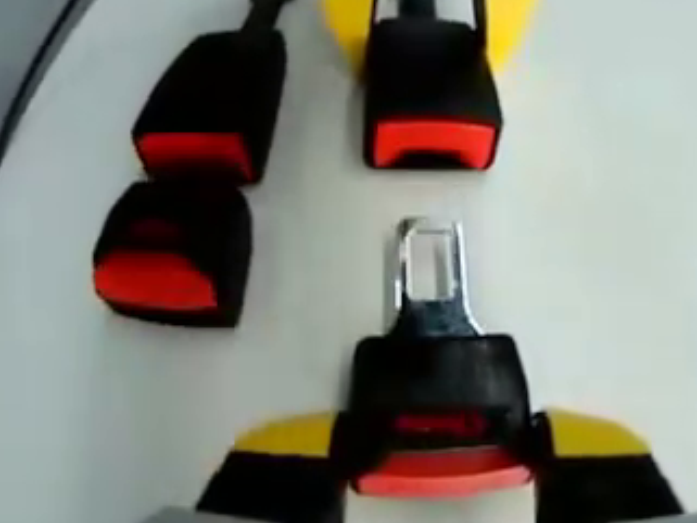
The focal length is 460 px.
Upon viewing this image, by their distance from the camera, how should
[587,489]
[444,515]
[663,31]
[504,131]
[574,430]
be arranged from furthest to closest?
1. [663,31]
2. [504,131]
3. [444,515]
4. [574,430]
5. [587,489]

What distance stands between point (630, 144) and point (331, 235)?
5.51 inches

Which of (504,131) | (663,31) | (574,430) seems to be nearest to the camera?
(574,430)

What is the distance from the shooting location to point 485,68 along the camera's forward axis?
6.27 inches

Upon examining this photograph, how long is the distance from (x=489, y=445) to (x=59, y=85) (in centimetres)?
27.2

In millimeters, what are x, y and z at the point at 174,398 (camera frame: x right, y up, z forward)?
(-60, -47, 143)

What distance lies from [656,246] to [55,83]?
31.8 centimetres

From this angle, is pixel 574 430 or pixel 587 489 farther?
pixel 574 430

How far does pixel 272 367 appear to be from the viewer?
0.146 m

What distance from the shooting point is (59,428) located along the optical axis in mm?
139

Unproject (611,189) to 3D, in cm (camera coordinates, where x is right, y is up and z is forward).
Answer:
(10.7, 2.8, 16.5)

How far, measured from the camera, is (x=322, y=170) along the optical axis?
17.6cm

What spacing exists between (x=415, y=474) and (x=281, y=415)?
4.9cm

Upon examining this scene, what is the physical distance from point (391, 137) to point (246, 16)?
130 millimetres

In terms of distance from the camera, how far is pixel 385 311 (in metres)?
0.151

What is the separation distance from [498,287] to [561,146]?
73 mm

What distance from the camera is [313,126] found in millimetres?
185

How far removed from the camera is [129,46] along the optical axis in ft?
0.725

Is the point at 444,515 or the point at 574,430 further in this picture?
the point at 444,515

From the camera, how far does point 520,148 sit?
17.5 centimetres

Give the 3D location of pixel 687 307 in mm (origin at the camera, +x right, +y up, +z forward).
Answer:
(128, -21, 141)

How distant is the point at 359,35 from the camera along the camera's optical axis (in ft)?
0.554

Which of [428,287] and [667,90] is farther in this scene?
[667,90]
